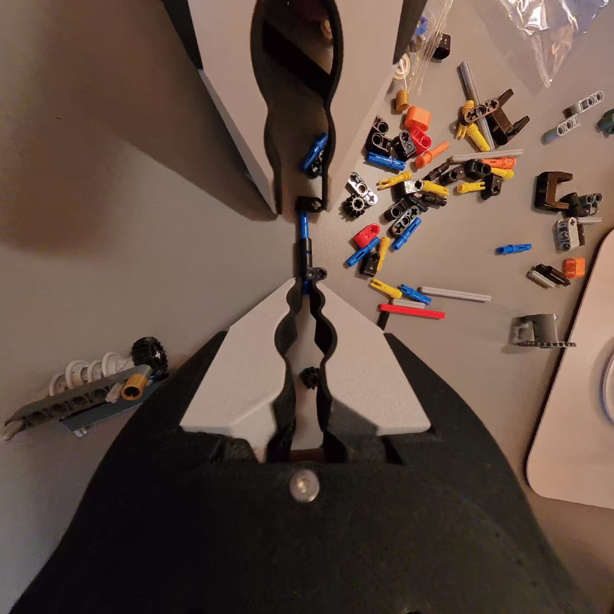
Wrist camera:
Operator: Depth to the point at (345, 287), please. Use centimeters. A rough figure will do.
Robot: I'd say 16 cm.
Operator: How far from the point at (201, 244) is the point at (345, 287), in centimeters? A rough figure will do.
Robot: approx 9 cm
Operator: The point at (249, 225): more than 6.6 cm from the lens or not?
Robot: Yes
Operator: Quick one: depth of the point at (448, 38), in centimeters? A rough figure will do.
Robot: Approximately 15 cm.
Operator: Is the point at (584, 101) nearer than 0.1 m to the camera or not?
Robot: No
